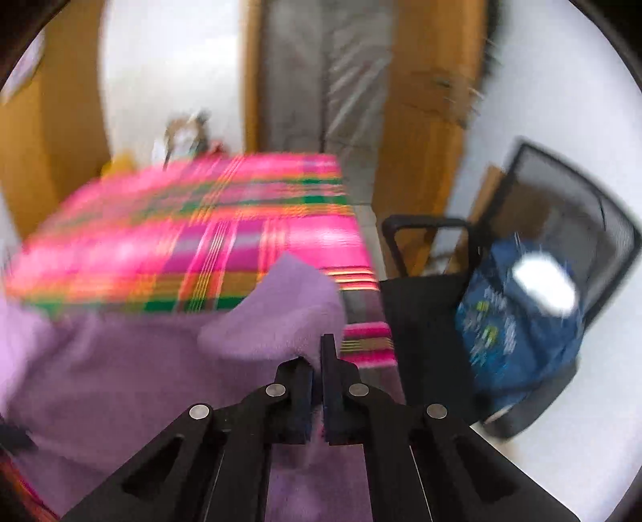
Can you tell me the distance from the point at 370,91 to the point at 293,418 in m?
1.712

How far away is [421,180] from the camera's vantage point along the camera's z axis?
0.776 meters

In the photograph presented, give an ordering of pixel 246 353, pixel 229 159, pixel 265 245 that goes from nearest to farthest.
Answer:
pixel 246 353
pixel 265 245
pixel 229 159

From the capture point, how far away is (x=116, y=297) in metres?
0.196

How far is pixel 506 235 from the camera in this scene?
51.2 centimetres

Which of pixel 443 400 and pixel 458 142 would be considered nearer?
pixel 443 400

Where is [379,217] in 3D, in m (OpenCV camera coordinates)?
(0.381, -0.375, 1.525)

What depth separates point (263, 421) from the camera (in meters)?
0.062

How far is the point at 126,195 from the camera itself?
0.386 meters

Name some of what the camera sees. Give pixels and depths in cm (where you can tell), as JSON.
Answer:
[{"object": "blue bag", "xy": [517, 317], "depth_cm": 35.8}, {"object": "garment", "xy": [281, 312]}, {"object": "plaid cloth", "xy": [179, 233], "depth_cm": 27.8}, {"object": "black mesh office chair", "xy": [561, 224]}]

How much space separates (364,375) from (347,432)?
102mm

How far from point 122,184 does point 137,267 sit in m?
0.410

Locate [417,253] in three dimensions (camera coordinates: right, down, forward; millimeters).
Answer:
(343, -77, 822)

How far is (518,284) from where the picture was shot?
362 millimetres

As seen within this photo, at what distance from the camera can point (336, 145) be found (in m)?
1.491

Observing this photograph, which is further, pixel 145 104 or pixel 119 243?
pixel 145 104

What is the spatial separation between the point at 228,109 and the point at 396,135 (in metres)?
0.896

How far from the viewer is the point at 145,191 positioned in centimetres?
39.3
